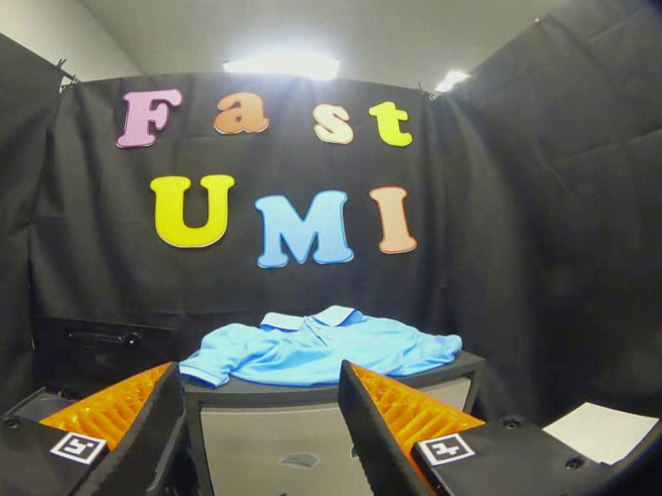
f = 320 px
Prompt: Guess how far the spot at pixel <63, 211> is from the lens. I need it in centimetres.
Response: 87.6

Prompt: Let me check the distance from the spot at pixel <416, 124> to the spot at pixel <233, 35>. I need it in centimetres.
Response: 202.7

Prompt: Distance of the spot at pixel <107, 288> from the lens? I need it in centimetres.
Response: 95.0

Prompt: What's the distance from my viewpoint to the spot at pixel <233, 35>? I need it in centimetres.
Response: 212.9

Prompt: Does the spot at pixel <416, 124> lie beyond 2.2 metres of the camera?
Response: No.

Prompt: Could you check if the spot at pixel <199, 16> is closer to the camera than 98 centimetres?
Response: No.

